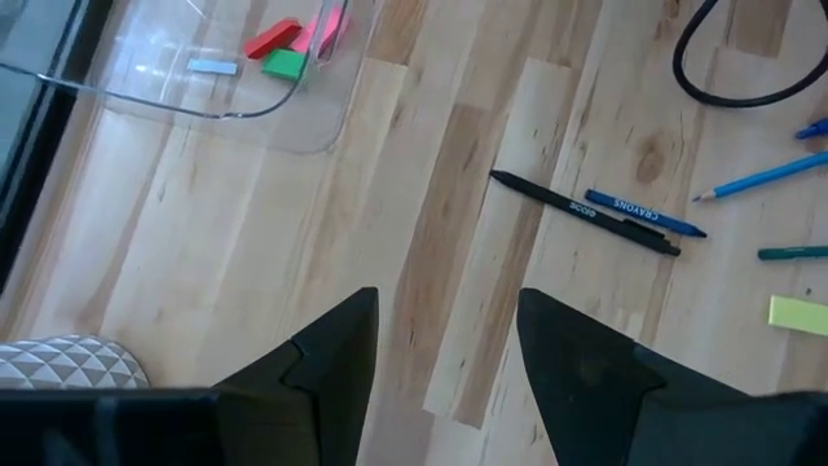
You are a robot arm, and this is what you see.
Query: If the image is turned a quarter turn clockwise, does the blue crayon at pixel column 648, row 215 end up higher or lower than the pink eraser at pixel column 300, row 45?
A: higher
B: lower
Result: B
Query: Scanning the image like a line of Arabic text, which would you come to first, the blue crayon at pixel column 648, row 215 or the pink eraser at pixel column 300, row 45?
A: the blue crayon
B: the pink eraser
Result: A
